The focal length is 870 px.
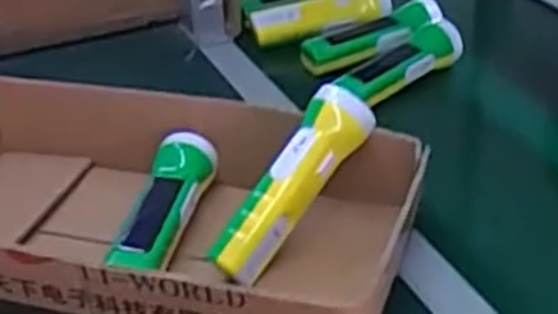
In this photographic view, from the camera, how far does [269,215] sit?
653 mm

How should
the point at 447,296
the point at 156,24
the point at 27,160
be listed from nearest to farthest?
the point at 447,296 → the point at 27,160 → the point at 156,24

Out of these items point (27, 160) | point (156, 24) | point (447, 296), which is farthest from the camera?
point (156, 24)

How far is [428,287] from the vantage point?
25.33 inches

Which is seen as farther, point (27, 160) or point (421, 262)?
point (27, 160)

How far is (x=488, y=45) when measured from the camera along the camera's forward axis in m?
1.24

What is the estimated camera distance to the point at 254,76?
100.1 centimetres

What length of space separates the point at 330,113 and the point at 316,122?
0.53 inches

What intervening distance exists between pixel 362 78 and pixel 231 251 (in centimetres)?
32.1

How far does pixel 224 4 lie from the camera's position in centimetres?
106.8

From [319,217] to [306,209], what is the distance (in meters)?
0.03

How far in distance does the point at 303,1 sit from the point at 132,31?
21.7cm

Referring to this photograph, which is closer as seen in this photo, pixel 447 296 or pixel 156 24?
pixel 447 296

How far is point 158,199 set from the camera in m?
0.73

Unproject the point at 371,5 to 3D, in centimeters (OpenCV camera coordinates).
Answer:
(11.4, -18.5, 106.0)

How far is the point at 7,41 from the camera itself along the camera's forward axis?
1.02 m

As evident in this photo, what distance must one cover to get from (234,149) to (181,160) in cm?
6.9

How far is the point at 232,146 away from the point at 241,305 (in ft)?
0.79

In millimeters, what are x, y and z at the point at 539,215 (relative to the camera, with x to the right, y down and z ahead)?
(288, 65, 938)

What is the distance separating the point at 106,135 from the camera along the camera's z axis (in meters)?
0.81

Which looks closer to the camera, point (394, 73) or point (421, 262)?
point (421, 262)

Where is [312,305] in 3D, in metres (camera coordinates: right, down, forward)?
(0.022, 0.093, 0.542)

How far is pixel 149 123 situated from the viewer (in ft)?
2.60
